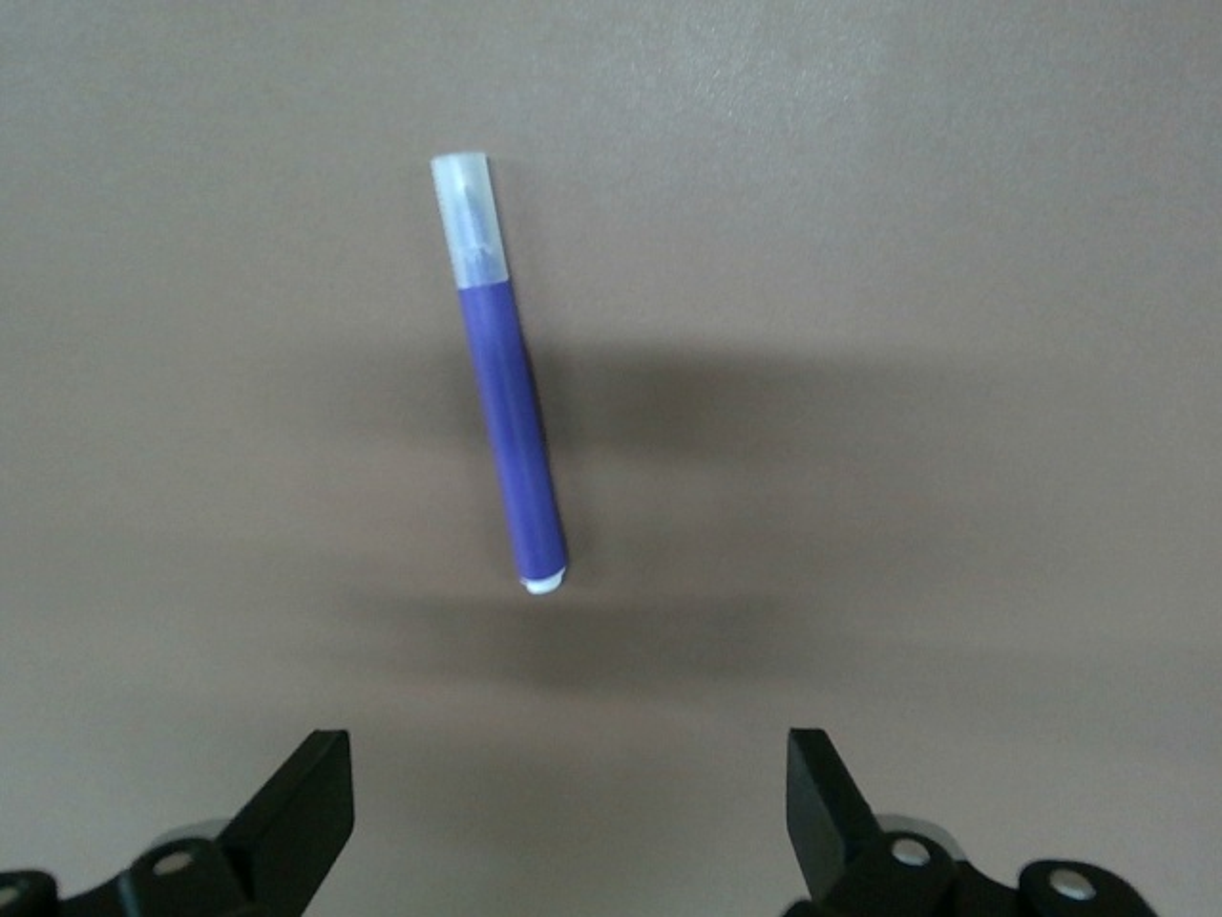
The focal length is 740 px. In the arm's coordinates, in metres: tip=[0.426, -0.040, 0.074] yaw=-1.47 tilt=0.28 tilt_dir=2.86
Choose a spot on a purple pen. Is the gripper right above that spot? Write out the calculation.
Purple pen: pixel (508, 411)
Going straight down, the gripper lands at: (612, 571)
Error right in the image ≈ -0.029 m
Error up in the image ≈ 0.055 m
Image right, in the arm's axes = (cos(yaw), sin(yaw)) = (cos(-1.47), sin(-1.47)) = (0.101, -0.995)
Image up, in the arm's axes = (-sin(yaw), cos(yaw)) = (0.995, 0.101)
Move = error right × image right + error up × image up = -0.029 × (0.101, -0.995) + 0.055 × (0.995, 0.101) = (0.052, 0.034) m
Goal = tip + move = (0.426, -0.040) + (0.052, 0.034) = (0.478, -0.006) m
Distance to move = √(0.052² + 0.034²) = 0.062 m
Lined up (within 0.02 m)? 0.062 ≥ 0.02, so no
